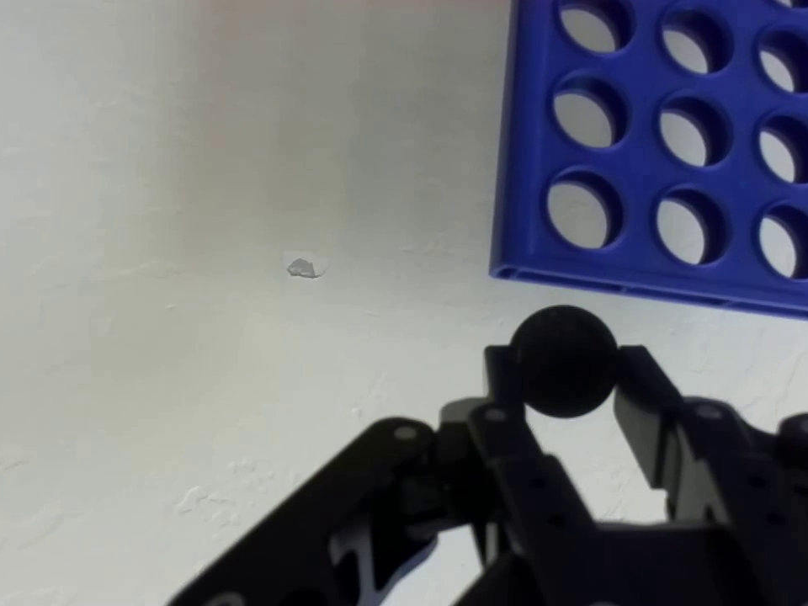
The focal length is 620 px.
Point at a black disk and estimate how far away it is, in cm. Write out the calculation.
Pixel: (564, 361)
Edges: (555, 305), (578, 416)
Size in pixels = √((578 - 555)² + (416 - 305)²) = 113 px
Real size ≈ 3.1 cm
Distance from the camera = focal length × real size / size in pixels = 620 × 3.1 / 113 = 17.0 cm
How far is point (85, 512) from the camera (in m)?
0.245
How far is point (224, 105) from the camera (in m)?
0.280
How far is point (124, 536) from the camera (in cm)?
24.8
